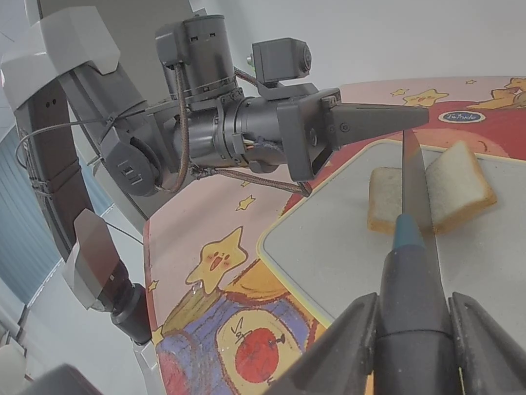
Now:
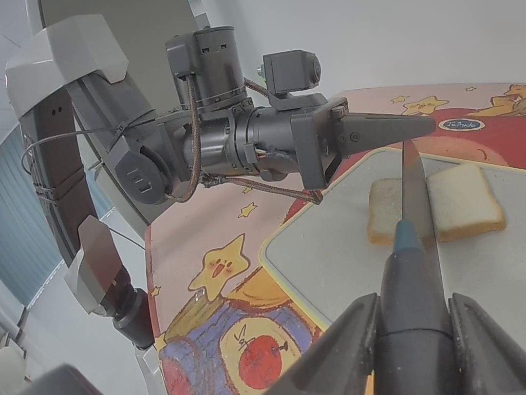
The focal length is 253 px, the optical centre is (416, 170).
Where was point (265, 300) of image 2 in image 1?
[263, 292]
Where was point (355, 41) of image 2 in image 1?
[354, 35]
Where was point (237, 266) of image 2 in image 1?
[235, 258]
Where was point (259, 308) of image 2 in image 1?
[256, 301]
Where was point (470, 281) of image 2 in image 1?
[468, 273]
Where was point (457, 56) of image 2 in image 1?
[457, 49]
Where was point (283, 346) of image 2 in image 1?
[280, 339]
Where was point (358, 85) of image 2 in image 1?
[359, 78]
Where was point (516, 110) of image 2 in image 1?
[517, 103]
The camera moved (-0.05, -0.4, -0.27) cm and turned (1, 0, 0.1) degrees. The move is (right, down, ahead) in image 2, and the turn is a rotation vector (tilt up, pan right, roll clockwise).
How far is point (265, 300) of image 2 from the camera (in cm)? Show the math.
In image 1: (263, 292)
Lens distortion: too large to triangulate
Estimated depth ≈ 16.3 cm
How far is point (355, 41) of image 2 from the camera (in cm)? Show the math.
In image 1: (354, 35)
Lens distortion: too large to triangulate
Estimated depth ≈ 51.6 cm
